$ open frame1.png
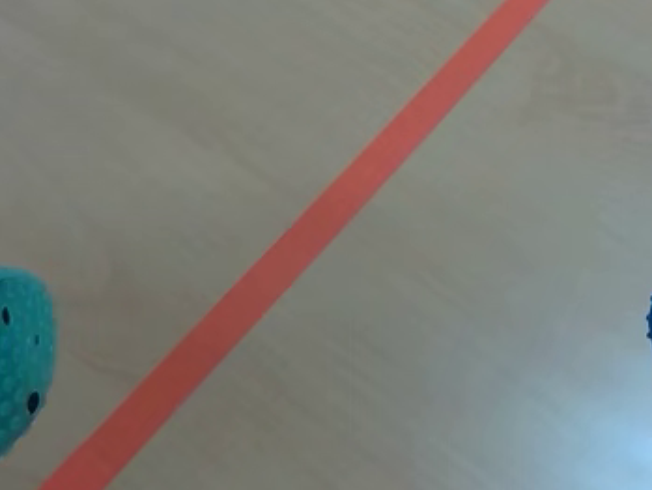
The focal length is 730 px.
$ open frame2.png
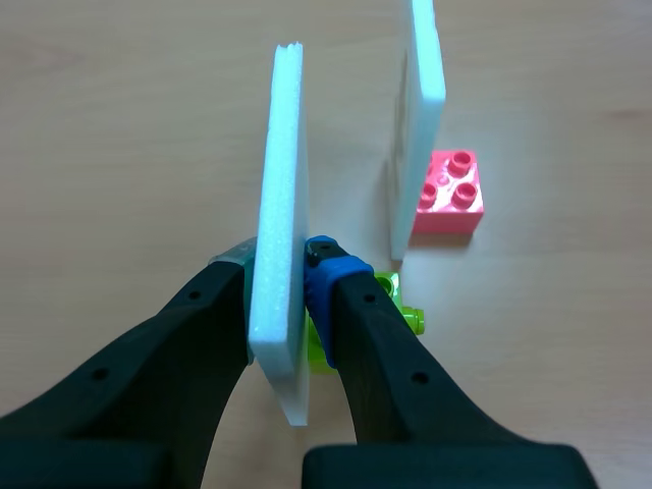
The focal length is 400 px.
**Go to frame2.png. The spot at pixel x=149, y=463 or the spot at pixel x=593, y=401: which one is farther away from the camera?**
the spot at pixel x=593, y=401

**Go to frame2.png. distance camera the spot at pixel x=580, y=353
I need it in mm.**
around 158 mm

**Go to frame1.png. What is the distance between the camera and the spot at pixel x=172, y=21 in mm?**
around 427 mm

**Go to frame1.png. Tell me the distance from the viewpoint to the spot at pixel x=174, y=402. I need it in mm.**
around 310 mm

